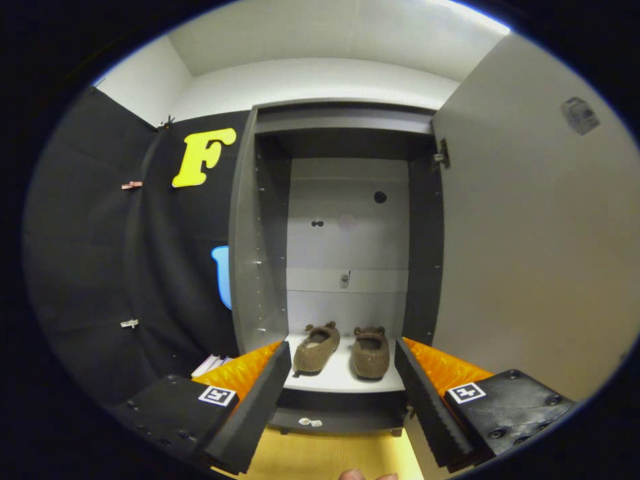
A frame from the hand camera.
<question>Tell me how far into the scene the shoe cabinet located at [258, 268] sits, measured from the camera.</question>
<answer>approximately 419mm</answer>
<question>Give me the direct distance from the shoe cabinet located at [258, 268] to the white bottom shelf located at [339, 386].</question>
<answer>approximately 311mm</answer>
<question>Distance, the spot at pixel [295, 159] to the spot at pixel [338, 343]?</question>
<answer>approximately 603mm</answer>
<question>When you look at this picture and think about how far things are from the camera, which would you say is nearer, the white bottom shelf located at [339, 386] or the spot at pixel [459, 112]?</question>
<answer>the spot at pixel [459, 112]</answer>
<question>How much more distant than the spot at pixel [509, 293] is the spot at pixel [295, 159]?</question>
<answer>approximately 468mm</answer>
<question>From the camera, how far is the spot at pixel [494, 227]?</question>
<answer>approximately 198mm</answer>
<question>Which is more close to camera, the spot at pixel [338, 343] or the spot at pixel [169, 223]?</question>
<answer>the spot at pixel [338, 343]</answer>
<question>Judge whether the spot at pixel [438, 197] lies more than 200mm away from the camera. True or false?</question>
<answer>true</answer>
